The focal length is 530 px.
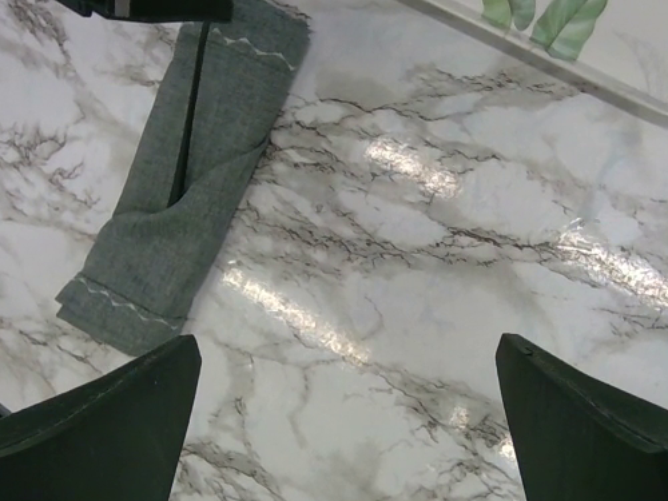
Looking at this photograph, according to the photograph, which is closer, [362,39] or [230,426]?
[362,39]

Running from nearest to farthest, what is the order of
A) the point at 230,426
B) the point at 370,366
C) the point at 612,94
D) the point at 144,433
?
the point at 144,433 → the point at 612,94 → the point at 370,366 → the point at 230,426

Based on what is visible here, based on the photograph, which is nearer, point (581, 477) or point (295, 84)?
point (581, 477)

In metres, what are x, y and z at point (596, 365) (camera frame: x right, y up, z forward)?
(0.154, -0.067, 0.294)

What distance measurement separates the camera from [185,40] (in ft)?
1.175

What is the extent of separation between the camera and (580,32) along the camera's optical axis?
0.971 ft

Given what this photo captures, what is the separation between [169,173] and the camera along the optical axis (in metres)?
0.365

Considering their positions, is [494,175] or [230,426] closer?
[494,175]

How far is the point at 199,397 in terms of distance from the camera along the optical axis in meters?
0.385

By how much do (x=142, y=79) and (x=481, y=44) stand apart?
0.806 feet

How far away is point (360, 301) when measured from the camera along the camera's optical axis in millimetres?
344

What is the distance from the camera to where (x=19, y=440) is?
79 millimetres

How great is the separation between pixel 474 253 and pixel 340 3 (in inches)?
7.30

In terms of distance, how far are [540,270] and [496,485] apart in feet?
0.448

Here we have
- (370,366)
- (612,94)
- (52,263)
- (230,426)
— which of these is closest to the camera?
(612,94)

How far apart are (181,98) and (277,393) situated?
0.691 feet

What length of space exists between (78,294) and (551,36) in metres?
0.353

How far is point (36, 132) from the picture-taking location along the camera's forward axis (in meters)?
0.437

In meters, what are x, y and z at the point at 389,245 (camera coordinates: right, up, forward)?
(0.036, 0.003, 0.338)

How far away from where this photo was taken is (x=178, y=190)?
0.362 metres

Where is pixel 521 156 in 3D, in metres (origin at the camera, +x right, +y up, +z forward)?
(0.113, 0.056, 0.311)

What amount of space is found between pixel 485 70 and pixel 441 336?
165 mm

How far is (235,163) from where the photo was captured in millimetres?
350
